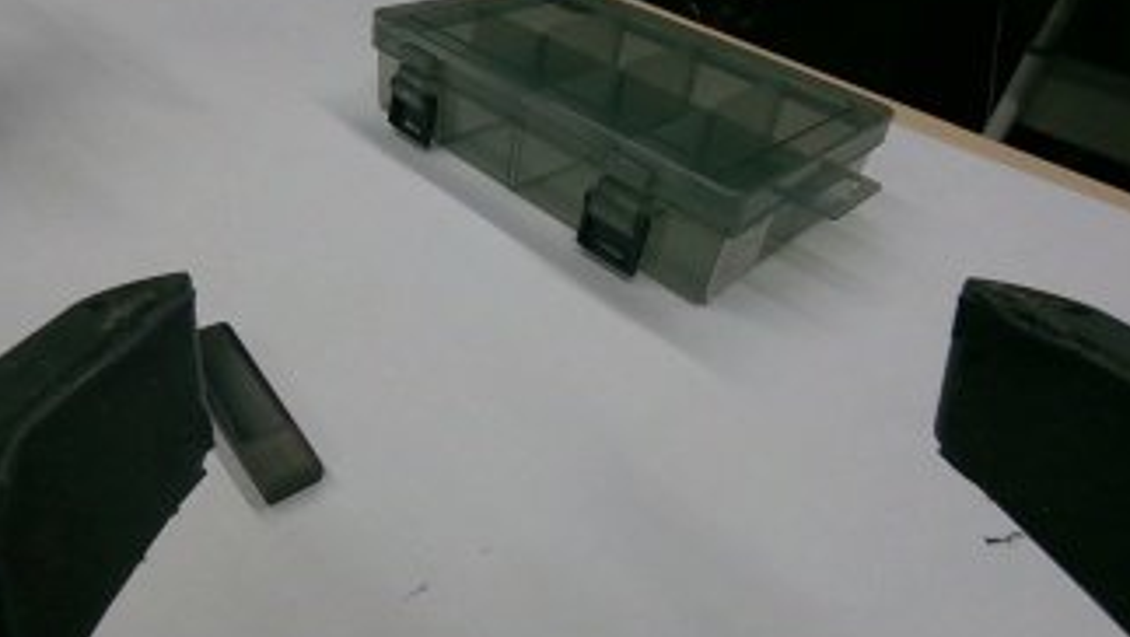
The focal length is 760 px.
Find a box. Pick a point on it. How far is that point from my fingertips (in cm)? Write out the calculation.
Where the fingertips would meet: pixel (565, 298), depth ≈ 11.2 cm
Box: pixel (701, 124), depth ≈ 30.5 cm
Forward = object depth - fingertip depth = 30.5 - 11.2 = 19.3 cm
Right of the fingertips ≈ 7.0 cm
Down from the fingertips ≈ -5.9 cm
Total distance = sqrt(forward^2 + right^2 + down^2) = sqrt(19.3^2 + 7.0^2 + (-5.9)^2) = 21.4 cm
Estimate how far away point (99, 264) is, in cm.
25.8
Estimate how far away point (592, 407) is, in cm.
23.1
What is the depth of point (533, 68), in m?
0.37
